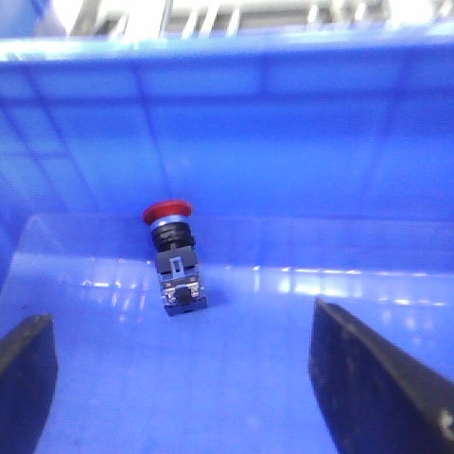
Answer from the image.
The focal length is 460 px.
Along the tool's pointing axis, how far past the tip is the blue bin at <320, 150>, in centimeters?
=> 19.3 cm ahead.
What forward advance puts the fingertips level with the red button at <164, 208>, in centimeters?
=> 22.0 cm.
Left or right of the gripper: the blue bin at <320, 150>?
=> Right, that's it.
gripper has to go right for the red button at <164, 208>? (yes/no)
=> no
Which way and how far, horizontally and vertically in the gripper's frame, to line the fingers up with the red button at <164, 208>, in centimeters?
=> Move 1.1 cm to the left and 4.2 cm down.
